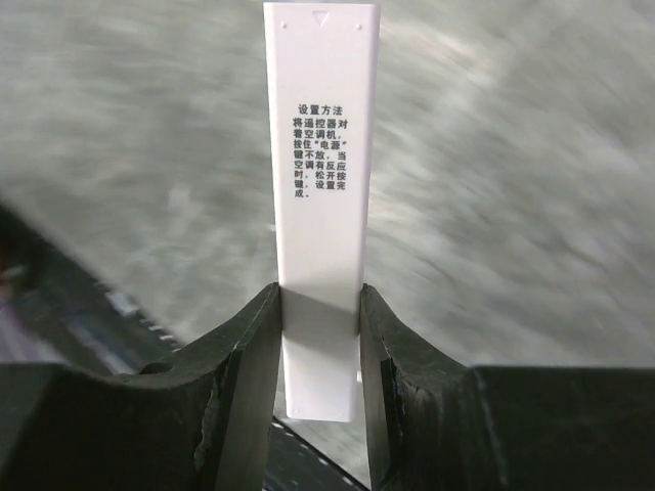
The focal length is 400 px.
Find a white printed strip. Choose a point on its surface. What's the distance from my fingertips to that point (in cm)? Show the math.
Where the fingertips would meet: pixel (320, 293), depth ≈ 14.9 cm
White printed strip: pixel (321, 45), depth ≈ 10.0 cm
Ahead = object depth - fingertip depth = 10.0 - 14.9 = -4.9 cm
Right of the fingertips ≈ 0.2 cm
Down from the fingertips ≈ -6.8 cm
Total distance = sqrt(ahead^2 + right^2 + down^2) = sqrt((-4.9)^2 + 0.2^2 + (-6.8)^2) = 8.4 cm
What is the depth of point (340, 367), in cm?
14.9
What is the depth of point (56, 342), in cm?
40.9
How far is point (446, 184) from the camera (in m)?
0.204
